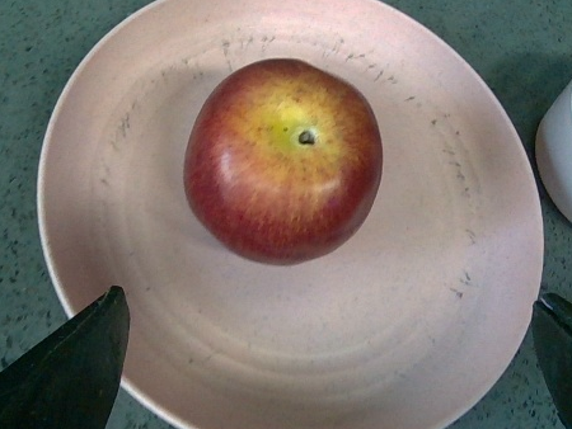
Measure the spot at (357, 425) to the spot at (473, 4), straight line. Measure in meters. 0.274 m
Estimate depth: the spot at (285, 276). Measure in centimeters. 22.7 cm
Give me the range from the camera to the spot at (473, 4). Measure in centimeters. 33.0 cm
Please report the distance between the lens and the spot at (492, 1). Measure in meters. 0.336 m
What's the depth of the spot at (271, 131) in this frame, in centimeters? 17.2 cm
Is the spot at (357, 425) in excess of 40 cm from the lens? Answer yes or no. no
